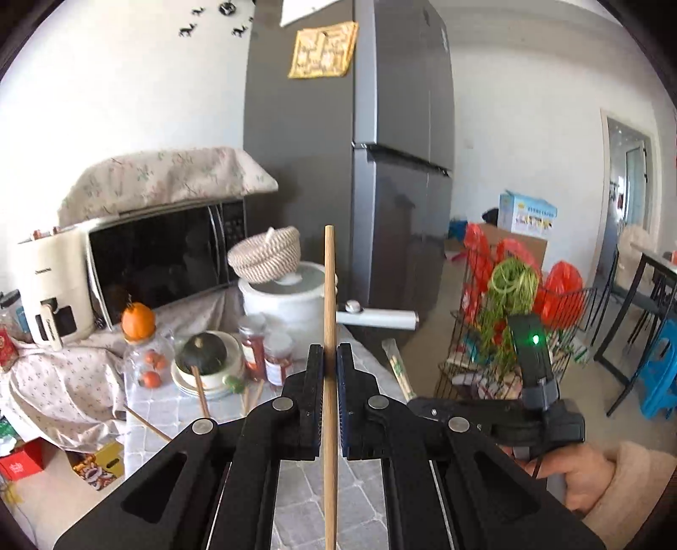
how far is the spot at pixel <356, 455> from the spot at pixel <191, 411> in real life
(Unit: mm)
Around 519 mm.

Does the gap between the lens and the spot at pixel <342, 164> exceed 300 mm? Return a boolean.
True

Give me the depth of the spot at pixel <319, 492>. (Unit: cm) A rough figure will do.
Around 31 cm.

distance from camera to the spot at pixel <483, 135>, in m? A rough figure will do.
Around 2.11 m.

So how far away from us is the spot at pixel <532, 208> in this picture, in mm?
Around 841 mm.

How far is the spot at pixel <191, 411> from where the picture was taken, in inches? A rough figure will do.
Around 17 in.

